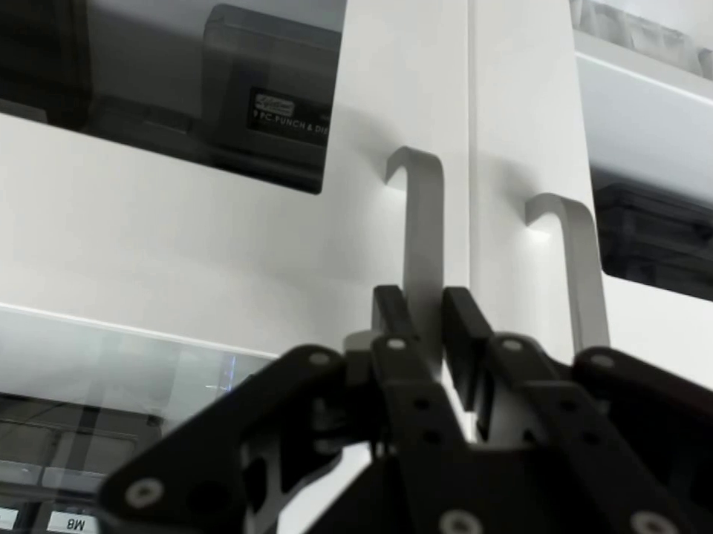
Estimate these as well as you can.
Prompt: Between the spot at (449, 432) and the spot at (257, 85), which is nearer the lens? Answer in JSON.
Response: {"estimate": "spot at (449, 432)"}

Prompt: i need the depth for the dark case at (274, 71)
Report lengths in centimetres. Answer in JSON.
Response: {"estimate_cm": 38.1}

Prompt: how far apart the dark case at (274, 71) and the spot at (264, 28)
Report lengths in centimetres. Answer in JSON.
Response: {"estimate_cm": 2.9}

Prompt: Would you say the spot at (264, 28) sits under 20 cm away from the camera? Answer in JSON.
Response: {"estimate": false}

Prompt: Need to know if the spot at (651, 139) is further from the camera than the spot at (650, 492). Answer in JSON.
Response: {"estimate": true}

